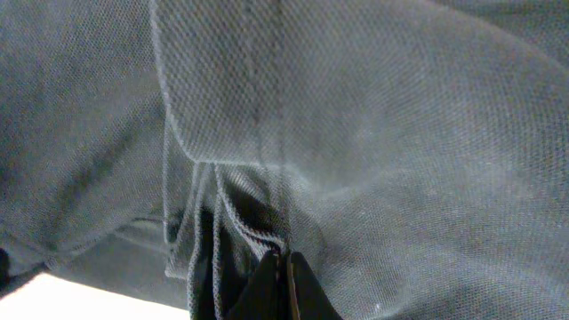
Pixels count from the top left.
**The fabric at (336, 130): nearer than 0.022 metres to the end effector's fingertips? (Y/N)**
N

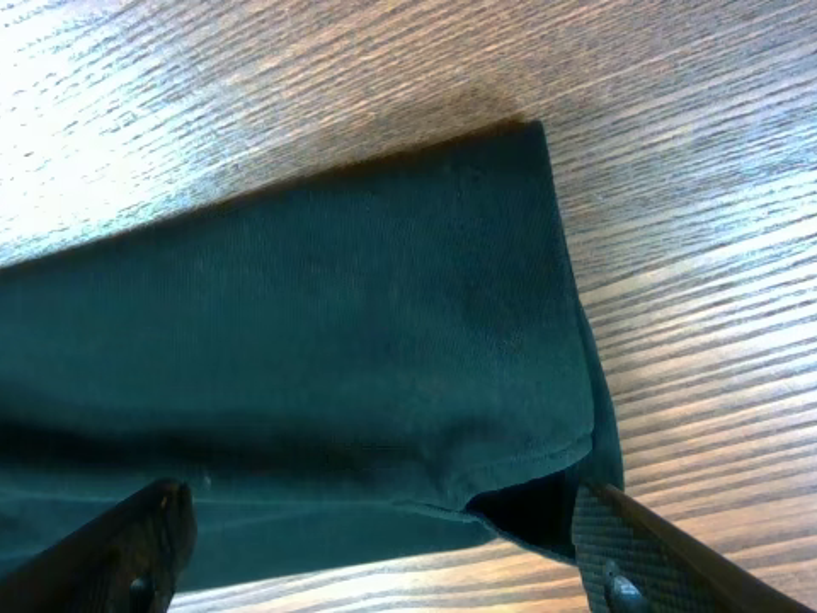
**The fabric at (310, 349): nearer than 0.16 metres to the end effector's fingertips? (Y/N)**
Y

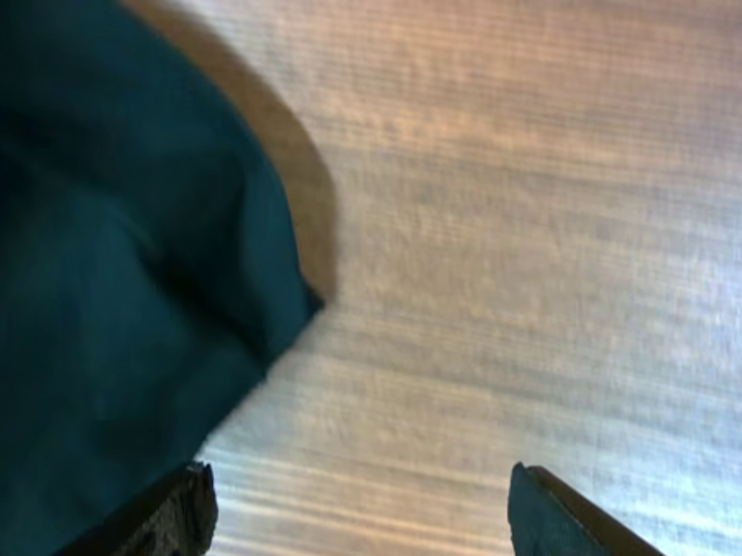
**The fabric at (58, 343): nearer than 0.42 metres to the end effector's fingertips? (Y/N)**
Y

